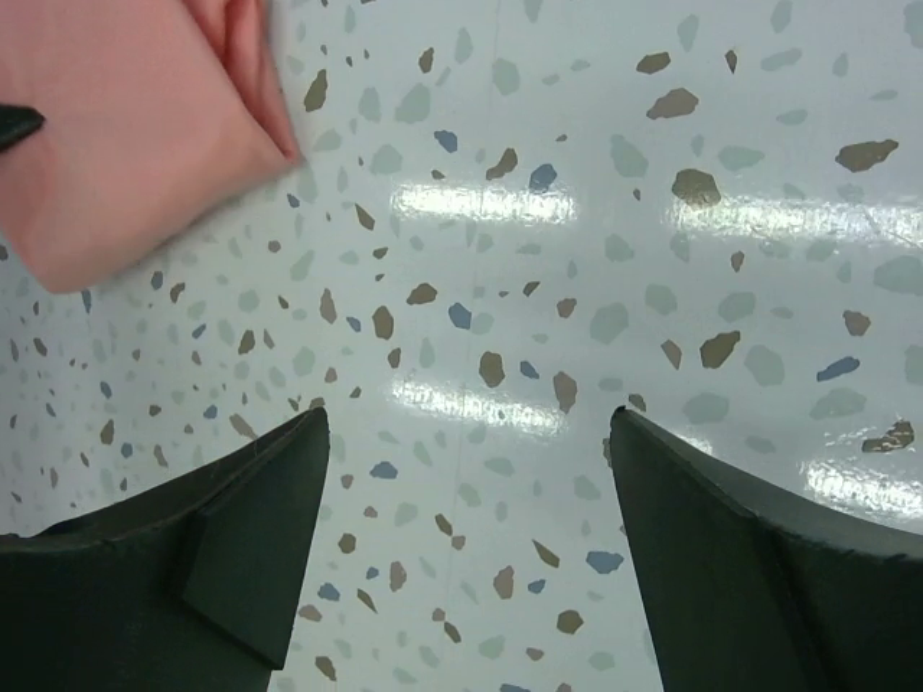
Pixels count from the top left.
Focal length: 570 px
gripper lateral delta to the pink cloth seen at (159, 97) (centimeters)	18.4 to the left
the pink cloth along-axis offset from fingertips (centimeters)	24.7
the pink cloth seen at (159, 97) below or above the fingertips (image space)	above
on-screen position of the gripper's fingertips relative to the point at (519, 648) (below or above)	above
